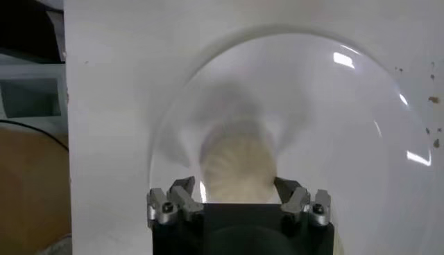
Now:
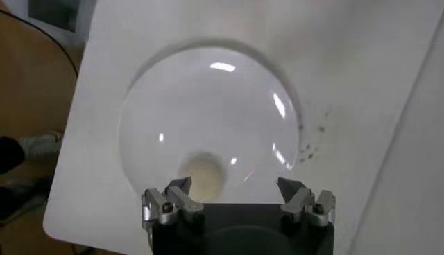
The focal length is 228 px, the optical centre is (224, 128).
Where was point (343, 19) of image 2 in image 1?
out of view
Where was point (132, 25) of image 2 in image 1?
[122, 56]
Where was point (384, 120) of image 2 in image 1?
out of view
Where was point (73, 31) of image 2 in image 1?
[58, 115]
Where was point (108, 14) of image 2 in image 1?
[84, 53]
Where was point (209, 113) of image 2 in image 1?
[275, 137]
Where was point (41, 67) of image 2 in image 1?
[37, 166]
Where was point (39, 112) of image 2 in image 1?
[47, 217]
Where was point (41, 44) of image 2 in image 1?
[30, 142]
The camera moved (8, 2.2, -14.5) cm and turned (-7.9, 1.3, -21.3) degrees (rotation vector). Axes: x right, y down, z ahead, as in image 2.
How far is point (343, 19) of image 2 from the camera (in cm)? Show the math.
Same point in image 1: out of view, so can't triangulate
Estimated depth ≈ 41.2 cm
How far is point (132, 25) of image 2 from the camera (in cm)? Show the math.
Same point in image 1: (122, 56)
Lens distortion: small
Without the rotation = (122, 56) rotated by (7.9, -1.3, 21.3) degrees = (151, -17)
Disparity in y = -17 - 25 = -42 px
Pixels from centre = -17 - 128 = -145 px
Depth = (focal length × move down - pixels from centre × move ahead) / disparity = (228 × 2.2 - (-145) × (-14.5)) / (-42) = (501.6 - 2102.5) / (-42) = -1600.9 / (-42) = 38.1 cm
